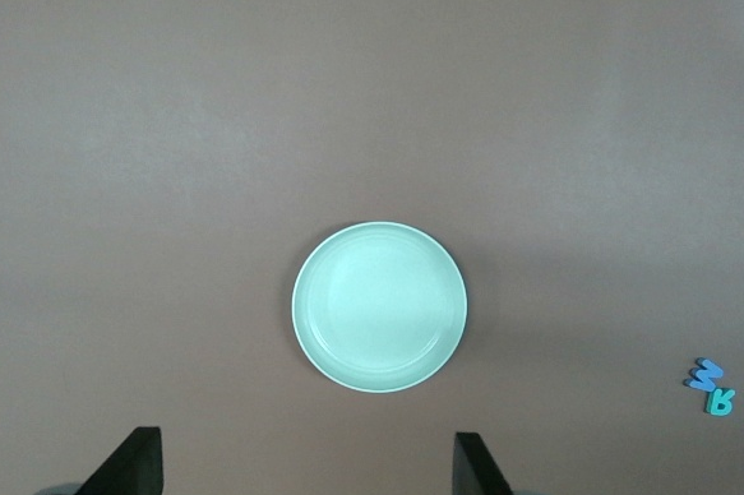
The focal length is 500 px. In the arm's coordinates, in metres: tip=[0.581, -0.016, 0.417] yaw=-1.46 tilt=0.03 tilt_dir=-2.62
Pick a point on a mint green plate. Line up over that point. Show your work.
Mint green plate: at (379, 292)
Going straight down, the gripper lands at: (327, 283)
Gap right in the image ≈ 0.061 m
Gap up in the image ≈ -0.013 m
Image right, in the arm's axes = (cos(yaw), sin(yaw)) = (cos(-1.46), sin(-1.46)) = (0.111, -0.994)
Image up, in the arm's axes = (-sin(yaw), cos(yaw)) = (0.994, 0.111)
Move = gap right × image right + gap up × image up = 0.061 × (0.111, -0.994) + (-0.013) × (0.994, 0.111) = (-0.006, -0.062) m
Target = tip + move = (0.581, -0.016) + (-0.006, -0.062) = (0.575, -0.078) m
Length of the move = √((-0.006)² + (-0.062)²) = 0.062 m
Lined up to begin with (within 0.02 m)? 0.062 ≥ 0.02, so no
